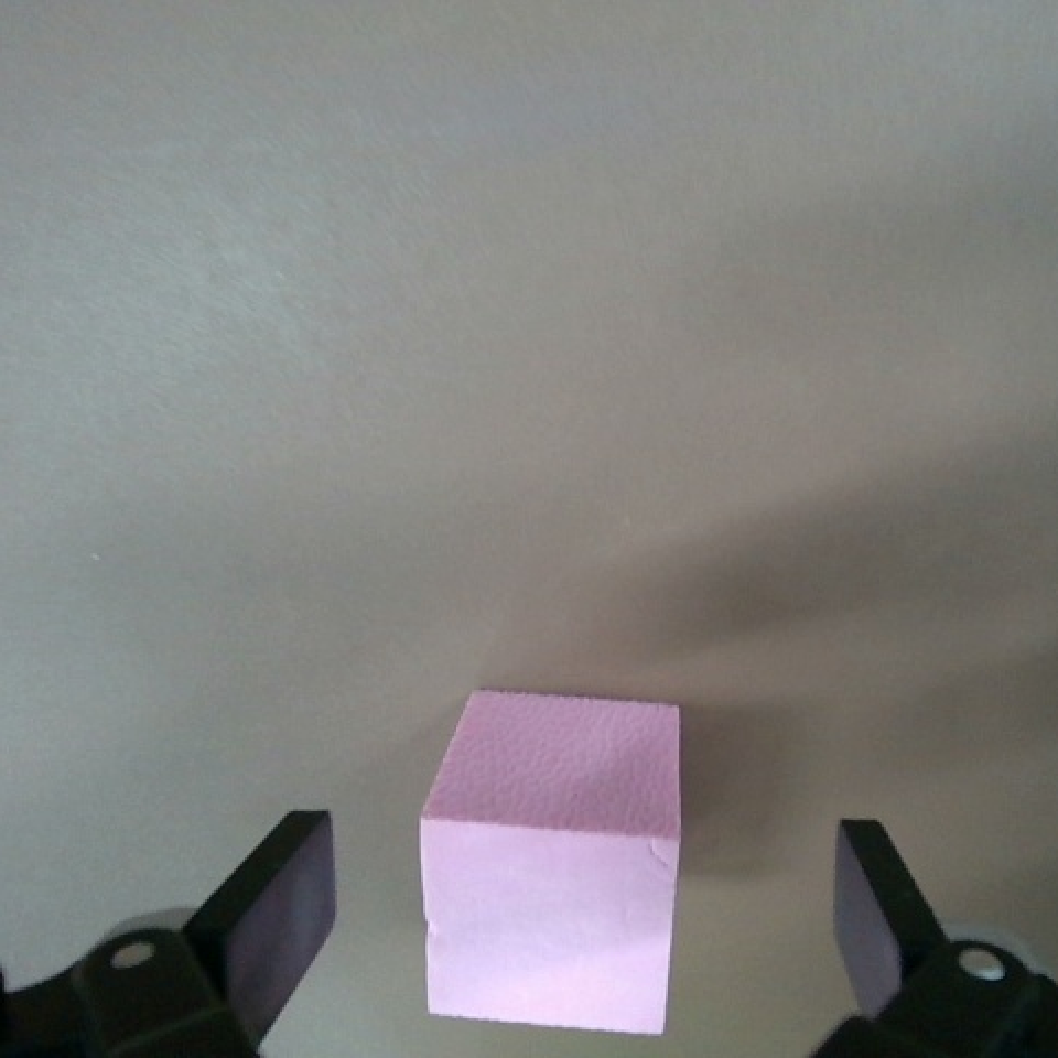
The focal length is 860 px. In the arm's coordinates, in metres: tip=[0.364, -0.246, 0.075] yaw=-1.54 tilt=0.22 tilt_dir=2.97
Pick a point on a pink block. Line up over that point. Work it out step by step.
Pink block: pixel (552, 816)
Going straight down, the gripper lands at: (615, 667)
Gap right in the picture: about -0.011 m
Gap up in the picture: about -0.014 m
Picture right, in the arm's axes = (cos(yaw), sin(yaw)) = (cos(-1.54), sin(-1.54)) = (0.031, -1.000)
Picture up, in the arm's axes = (-sin(yaw), cos(yaw)) = (1.000, 0.031)
Move = gap right * picture right + gap up * picture up = -0.011 * (0.031, -1.000) + (-0.014) * (1.000, 0.031) = (-0.014, 0.011) m
Target = tip + move = (0.364, -0.246) + (-0.014, 0.011) = (0.350, -0.235) m
Length of the move = sqrt((-0.014)^2 + 0.011^2) = 0.018 m
Lined up before the move (within 0.02 m)? 0.018 < 0.02, so yes
